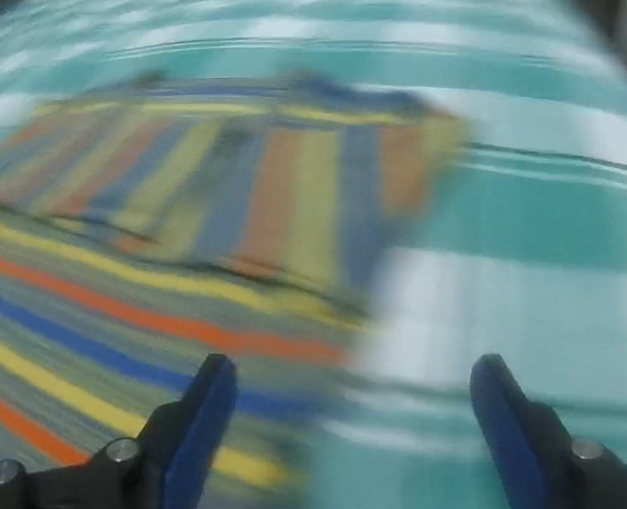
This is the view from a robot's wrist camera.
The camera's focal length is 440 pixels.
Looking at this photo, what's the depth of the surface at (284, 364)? The surface at (284, 364) sits about 6.7 in away.
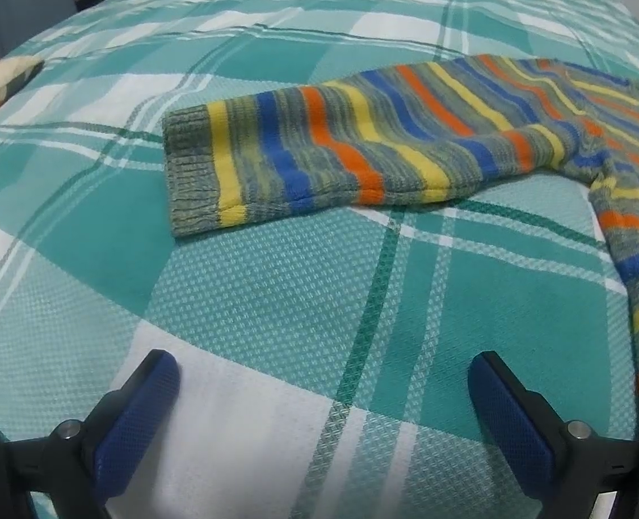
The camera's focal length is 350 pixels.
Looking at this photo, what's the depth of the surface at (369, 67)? The surface at (369, 67) sits about 8.1 in away.
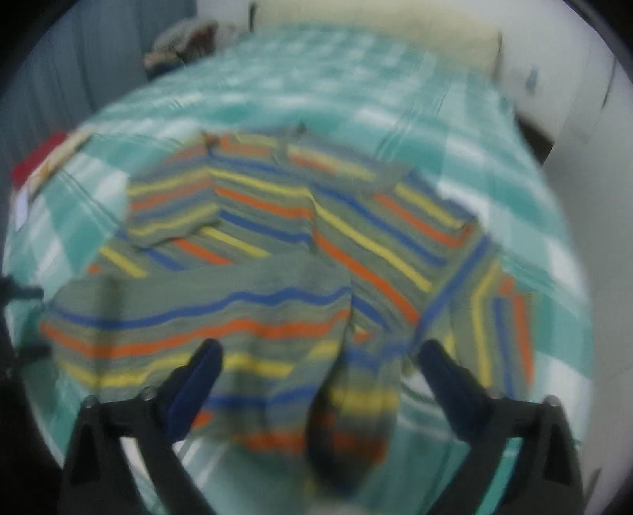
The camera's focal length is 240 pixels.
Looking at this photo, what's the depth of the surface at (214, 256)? The surface at (214, 256) sits about 7.7 in away.
